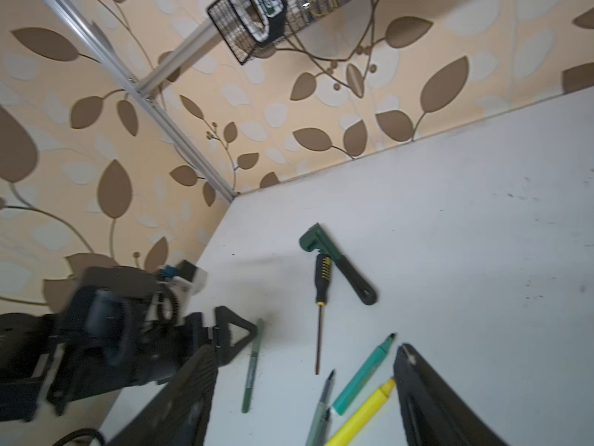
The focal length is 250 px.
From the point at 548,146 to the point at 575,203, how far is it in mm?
123

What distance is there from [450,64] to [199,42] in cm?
55.2

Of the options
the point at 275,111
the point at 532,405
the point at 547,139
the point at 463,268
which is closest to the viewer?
the point at 532,405

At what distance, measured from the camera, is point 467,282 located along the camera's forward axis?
1.096 ft

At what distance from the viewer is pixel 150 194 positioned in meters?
0.763

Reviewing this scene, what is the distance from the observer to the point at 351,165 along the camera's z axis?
66.2 cm

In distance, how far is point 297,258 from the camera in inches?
21.50

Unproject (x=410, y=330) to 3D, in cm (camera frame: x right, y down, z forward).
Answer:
(15.5, 13.6, 33.7)

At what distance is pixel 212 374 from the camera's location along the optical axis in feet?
0.315

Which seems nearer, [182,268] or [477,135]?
[182,268]

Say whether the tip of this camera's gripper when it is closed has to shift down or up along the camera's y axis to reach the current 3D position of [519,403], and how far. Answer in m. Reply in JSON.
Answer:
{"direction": "down", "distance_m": 0.119}

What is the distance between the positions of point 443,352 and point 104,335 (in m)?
0.363

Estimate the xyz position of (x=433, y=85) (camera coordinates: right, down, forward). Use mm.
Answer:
(291, -275, 517)

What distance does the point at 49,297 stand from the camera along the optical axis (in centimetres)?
56.8

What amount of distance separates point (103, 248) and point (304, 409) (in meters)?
0.615

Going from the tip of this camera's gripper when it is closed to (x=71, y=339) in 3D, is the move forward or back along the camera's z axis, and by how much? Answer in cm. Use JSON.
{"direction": "forward", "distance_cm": 13.4}

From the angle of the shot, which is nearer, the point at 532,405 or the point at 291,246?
the point at 532,405

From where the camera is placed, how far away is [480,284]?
325mm

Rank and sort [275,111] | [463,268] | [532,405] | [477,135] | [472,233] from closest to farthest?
[532,405] < [463,268] < [472,233] < [477,135] < [275,111]

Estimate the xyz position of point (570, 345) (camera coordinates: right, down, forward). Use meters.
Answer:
(0.279, 0.117, 0.247)

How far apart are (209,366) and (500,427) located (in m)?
0.307

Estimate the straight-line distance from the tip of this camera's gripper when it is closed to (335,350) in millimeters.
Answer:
316

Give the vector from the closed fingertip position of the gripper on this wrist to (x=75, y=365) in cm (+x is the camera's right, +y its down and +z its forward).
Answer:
(-20.0, 7.1, 13.8)

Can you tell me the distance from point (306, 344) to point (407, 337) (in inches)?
6.18

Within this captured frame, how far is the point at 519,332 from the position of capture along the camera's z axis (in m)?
0.274

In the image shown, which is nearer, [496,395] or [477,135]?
[496,395]

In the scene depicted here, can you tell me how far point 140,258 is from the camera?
2.369 ft
